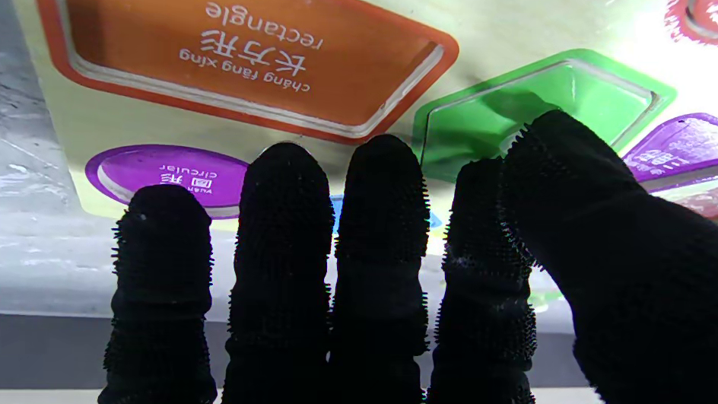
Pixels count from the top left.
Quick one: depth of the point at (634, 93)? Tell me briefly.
Looks like 86 mm.

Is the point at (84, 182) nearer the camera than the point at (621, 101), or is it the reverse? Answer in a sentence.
The point at (621, 101) is nearer.

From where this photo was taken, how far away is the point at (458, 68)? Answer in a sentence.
The camera is 77 mm from the point at (458, 68).

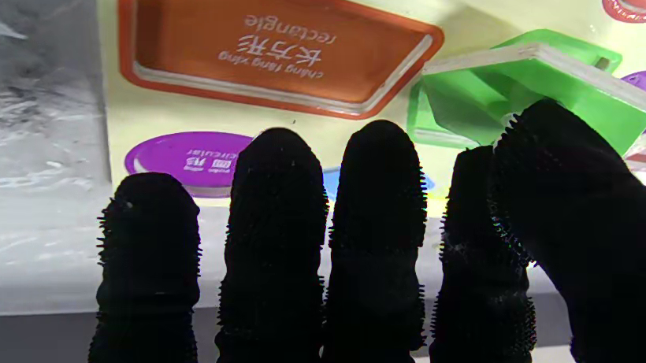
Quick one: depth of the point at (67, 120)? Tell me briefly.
Looks like 118 mm.

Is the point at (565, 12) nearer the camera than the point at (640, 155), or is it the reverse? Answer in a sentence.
The point at (565, 12) is nearer.

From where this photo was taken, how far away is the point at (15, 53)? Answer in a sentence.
The camera is 93 mm from the point at (15, 53).

